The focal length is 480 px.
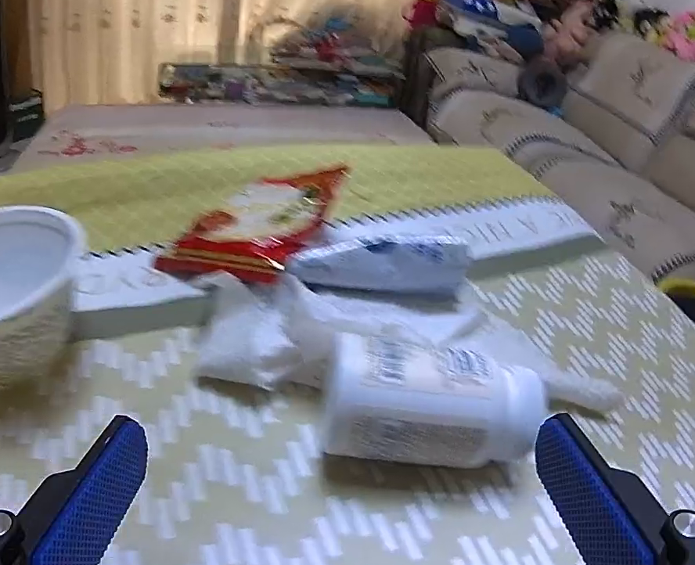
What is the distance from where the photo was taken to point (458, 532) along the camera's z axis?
15.6 centimetres

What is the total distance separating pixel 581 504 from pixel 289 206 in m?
0.218

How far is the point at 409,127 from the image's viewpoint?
2187 millimetres

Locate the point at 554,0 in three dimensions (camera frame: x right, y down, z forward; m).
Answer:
(1.089, -1.476, 2.037)

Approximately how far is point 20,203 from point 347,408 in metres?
0.245

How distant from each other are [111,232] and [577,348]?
0.280 metres

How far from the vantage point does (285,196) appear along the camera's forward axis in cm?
28.0

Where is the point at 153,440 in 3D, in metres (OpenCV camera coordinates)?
(-0.073, 0.060, 0.165)

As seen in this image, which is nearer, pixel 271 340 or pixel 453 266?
pixel 271 340

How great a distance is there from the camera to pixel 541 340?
0.253 m

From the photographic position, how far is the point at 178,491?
0.151 m

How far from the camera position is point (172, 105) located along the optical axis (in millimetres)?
2084

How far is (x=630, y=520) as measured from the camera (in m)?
0.067

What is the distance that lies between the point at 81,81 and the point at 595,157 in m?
2.501

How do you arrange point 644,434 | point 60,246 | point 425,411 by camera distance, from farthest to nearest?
point 644,434 → point 60,246 → point 425,411

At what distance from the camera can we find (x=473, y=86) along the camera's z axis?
1.894 metres

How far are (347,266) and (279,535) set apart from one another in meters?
0.135

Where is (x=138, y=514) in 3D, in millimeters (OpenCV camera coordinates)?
(-71, 79, 140)

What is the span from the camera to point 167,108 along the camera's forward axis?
2.054 m

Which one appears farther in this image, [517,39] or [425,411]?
[517,39]

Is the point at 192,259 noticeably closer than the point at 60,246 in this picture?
No

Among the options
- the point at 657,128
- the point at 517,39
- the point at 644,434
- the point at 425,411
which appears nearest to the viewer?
the point at 425,411

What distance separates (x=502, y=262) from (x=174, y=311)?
20.7 cm
